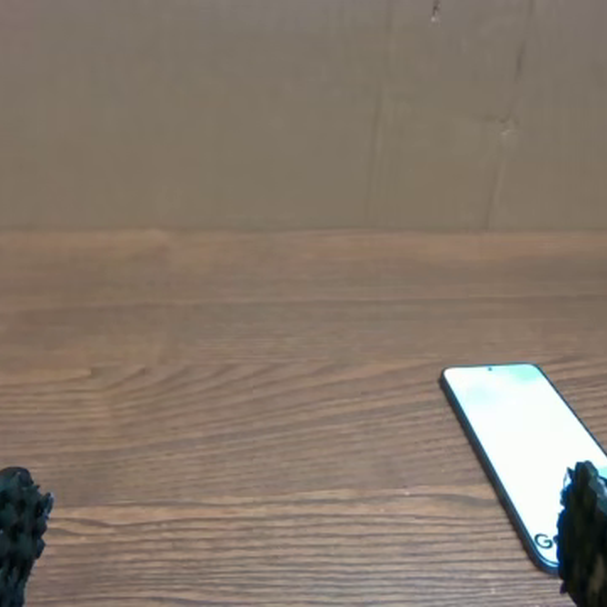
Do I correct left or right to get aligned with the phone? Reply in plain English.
Easy: right.
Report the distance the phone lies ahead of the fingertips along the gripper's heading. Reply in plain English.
19.7 cm or so.
